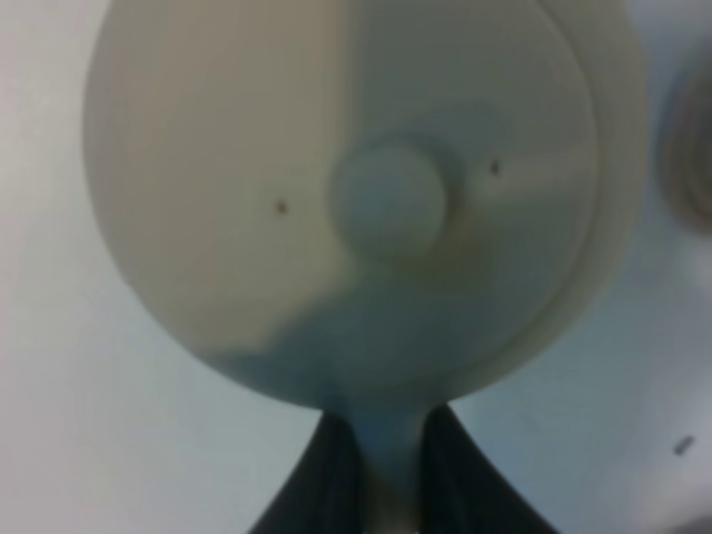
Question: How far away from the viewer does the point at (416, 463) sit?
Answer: Looking through the camera, the point at (416, 463) is about 4.3 inches away.

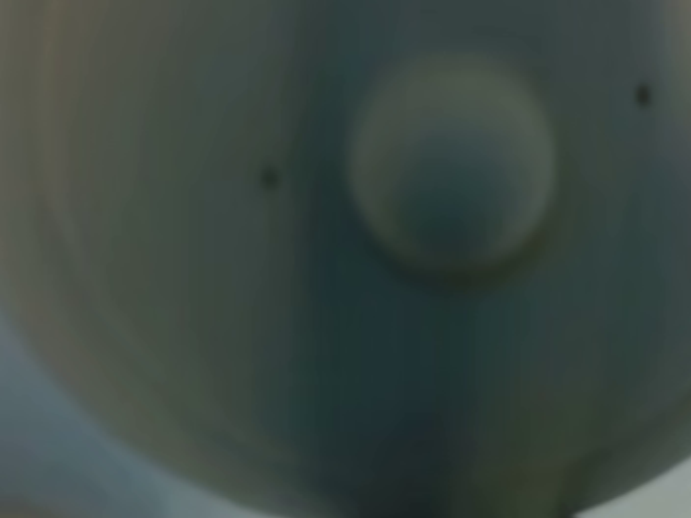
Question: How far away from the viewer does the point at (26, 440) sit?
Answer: Looking through the camera, the point at (26, 440) is about 7.5 inches away.

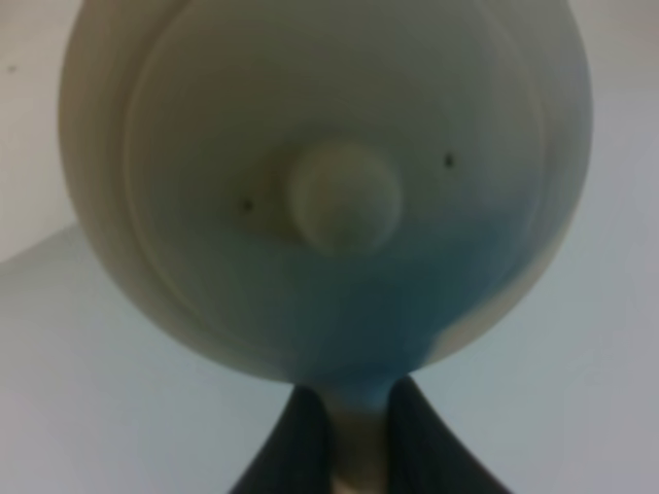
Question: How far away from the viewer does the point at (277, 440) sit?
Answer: Looking through the camera, the point at (277, 440) is about 3.7 inches away.

